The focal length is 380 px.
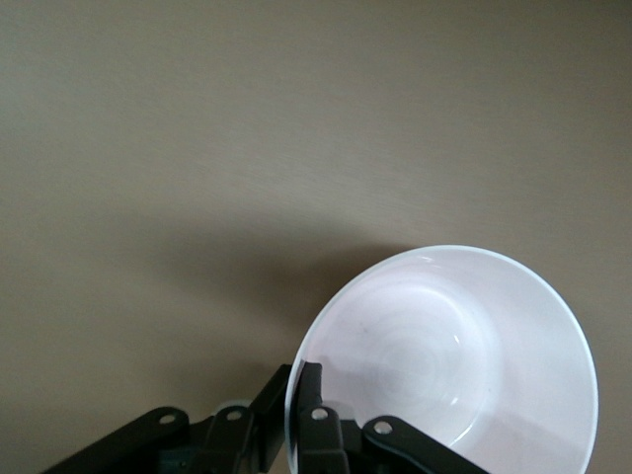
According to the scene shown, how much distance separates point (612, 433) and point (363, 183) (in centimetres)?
18.0

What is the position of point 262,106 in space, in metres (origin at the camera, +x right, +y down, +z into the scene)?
(-0.027, -0.065, 0.184)

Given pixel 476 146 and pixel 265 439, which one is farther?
pixel 476 146

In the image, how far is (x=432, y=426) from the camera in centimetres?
18.7

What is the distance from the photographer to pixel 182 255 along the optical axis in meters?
0.191

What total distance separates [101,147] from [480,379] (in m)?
0.218

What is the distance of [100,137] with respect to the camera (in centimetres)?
18.7

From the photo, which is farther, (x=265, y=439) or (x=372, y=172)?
(x=372, y=172)

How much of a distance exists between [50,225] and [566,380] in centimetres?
24.8

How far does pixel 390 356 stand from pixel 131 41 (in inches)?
7.81

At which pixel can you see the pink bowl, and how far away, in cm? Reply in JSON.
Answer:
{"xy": [444, 355], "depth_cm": 18.9}

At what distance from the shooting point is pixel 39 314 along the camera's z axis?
194mm

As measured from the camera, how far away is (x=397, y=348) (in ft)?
0.620

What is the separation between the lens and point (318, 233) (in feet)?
0.618

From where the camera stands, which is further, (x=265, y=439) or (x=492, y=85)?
(x=492, y=85)

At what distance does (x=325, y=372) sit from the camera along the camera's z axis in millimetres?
180

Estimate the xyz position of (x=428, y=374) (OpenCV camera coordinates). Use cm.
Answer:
(5.4, 6.7, 19.0)

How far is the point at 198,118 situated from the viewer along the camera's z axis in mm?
185
